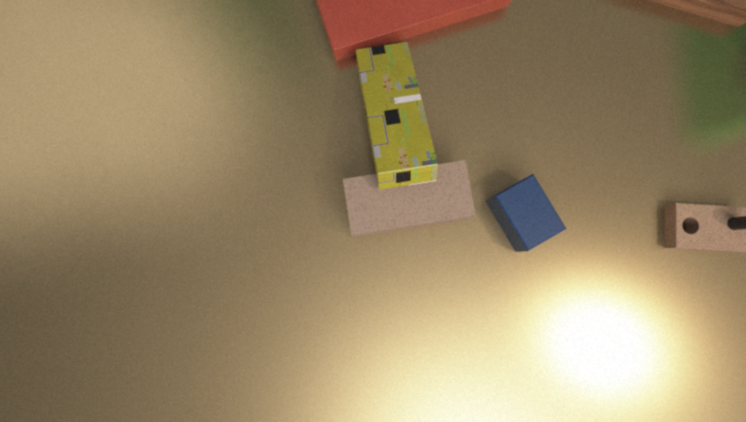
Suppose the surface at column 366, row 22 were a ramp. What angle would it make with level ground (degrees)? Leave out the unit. 0
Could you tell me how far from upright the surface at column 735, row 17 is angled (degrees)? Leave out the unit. 0
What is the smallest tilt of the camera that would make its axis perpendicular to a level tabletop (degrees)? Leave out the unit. 6
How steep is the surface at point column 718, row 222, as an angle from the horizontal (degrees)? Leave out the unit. 0
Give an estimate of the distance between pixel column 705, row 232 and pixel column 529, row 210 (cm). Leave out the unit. 17
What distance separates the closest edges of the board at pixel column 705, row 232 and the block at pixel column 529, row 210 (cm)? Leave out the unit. 11
